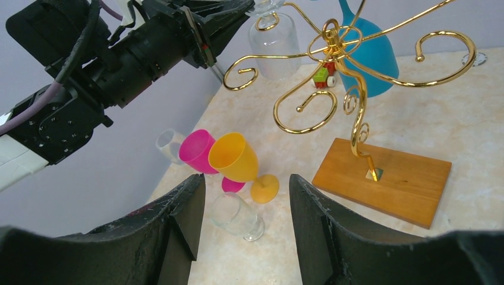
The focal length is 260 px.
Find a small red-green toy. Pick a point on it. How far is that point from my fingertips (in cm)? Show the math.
Where the fingertips would meet: at (245, 179), depth ≈ 14.9 cm
Small red-green toy: at (323, 80), depth ≈ 67.8 cm
Forward = object depth - fingertip depth = 67.8 - 14.9 = 52.9 cm
Right of the fingertips ≈ 19.1 cm
Down from the fingertips ≈ -18.9 cm
Total distance = √(forward² + right² + down²) = √(52.9² + 19.1² + (-18.9)²) = 59.3 cm
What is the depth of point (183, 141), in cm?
61.0
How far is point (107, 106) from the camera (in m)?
0.283
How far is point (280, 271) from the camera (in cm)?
47.7
